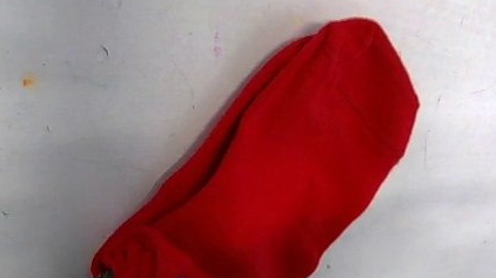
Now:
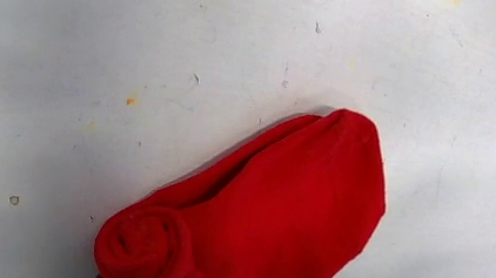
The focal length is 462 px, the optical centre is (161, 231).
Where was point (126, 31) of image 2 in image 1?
[8, 1]
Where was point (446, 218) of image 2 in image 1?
[439, 189]
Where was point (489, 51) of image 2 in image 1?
out of view
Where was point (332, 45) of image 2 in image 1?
[270, 1]
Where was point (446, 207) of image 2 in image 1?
[438, 176]
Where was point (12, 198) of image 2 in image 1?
out of view
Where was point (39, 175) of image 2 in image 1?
out of view
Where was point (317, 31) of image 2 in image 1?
out of view
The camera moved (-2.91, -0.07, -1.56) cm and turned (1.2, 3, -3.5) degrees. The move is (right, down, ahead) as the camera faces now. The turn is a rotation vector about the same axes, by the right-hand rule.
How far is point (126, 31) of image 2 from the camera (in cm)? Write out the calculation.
Same point in image 1: (8, 1)
Lens distortion: small
Without the rotation = (8, 1) rotated by (-1.2, -3, 3.5) degrees = (-3, -1)
Parallax in x = -3 - 126 = -129 px
Pixels from centre = -3 - 161 = -164 px
Depth = (focal length · move right - pixels from centre · move ahead) / parallax = (462 · (-2.91) - (-164) · (-1.56)) / (-129) = (-1344.42 - 255.84) / (-129) = -1600.26 / (-129) = 12.4 cm
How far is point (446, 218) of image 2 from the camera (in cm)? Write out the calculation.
Same point in image 1: (439, 189)
Lens distortion: small
Without the rotation = (439, 189) rotated by (-1.2, -3, 3.5) degrees = (408, 216)
Parallax in x = 408 - 446 = -38 px
Pixels from centre = 408 - 161 = 247 px
Depth = (focal length · move right - pixels from centre · move ahead) / parallax = (462 · (-2.91) - 247 · (-1.56)) / (-38) = (-1344.42 - (-385.32)) / (-38) = -959.1 / (-38) = 25.2 cm
